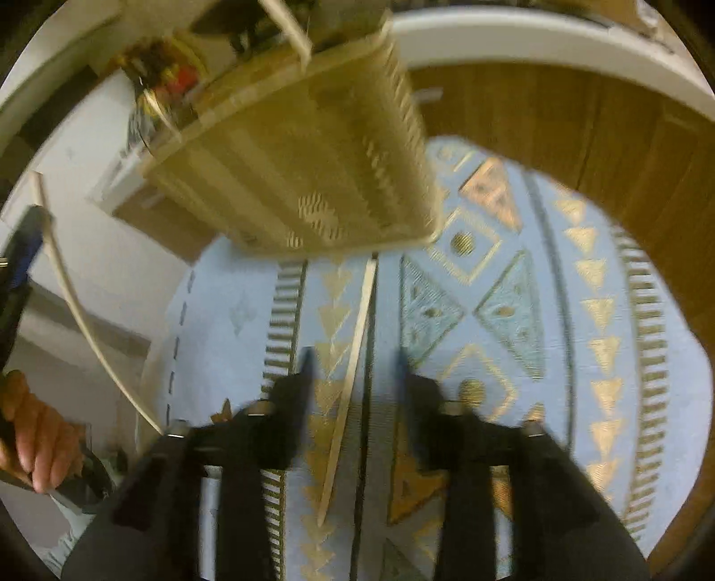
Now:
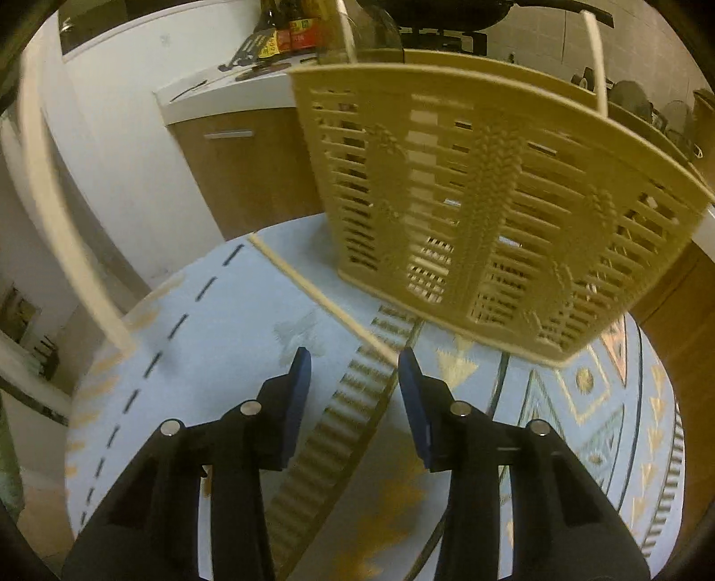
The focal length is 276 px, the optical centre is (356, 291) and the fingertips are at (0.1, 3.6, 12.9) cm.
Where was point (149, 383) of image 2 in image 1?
[173, 395]
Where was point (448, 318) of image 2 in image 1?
[319, 248]
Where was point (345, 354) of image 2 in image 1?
[266, 309]
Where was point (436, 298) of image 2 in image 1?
[299, 242]
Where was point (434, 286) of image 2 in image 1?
[291, 235]
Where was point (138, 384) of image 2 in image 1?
[167, 402]
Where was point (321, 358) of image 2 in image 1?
[255, 319]
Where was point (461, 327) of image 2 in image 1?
[333, 249]
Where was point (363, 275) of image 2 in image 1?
[260, 250]
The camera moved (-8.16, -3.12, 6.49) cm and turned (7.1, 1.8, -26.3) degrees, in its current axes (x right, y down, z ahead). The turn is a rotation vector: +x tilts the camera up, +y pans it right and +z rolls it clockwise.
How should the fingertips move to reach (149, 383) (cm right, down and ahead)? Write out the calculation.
Match in image 1: (173, 395)
Lens distortion: too large to triangulate
Depth by eye ≈ 15.2 cm
Right of the camera ≈ -15.3 cm
Down from the camera ≈ 6.8 cm
Offset = (right, down, depth) - fingertips = (-15.3, 6.8, 15.2) - (0.1, 3.6, 12.9) = (-15.4, 3.2, 2.3) cm
Would closing now pinch that exact spot? no
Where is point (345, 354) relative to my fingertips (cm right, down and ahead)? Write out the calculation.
Match in image 1: (266, 309)
Lens distortion: small
Without the rotation = (266, 309) rotated by (-7.1, -1.8, 26.3) degrees = (250, 298)
Disparity in x = 250 - 345 = -95 px
Pixels from centre = 250 - 356 = -106 px
Depth = (focal length * move right - pixels from centre * move ahead) / disparity = (276 * (-8.16) - (-106) * 6.49) / (-95) = (-2252.16 - (-687.94)) / (-95) = -1564.22 / (-95) = 16.5 cm
Right of the camera = (x - centre x) * depth / focal length = (345 - 356) * 16.5 / 276 = -0.7 cm
Down from the camera = (y - centre y) * depth / focal length = (354 - 291) * 16.5 / 276 = 3.8 cm
Offset = (right, down, depth) - fingertips = (-0.7, 3.8, 16.5) - (0.1, 3.6, 12.9) = (-0.8, 0.2, 3.6) cm
Would closing now pinch that exact spot? no
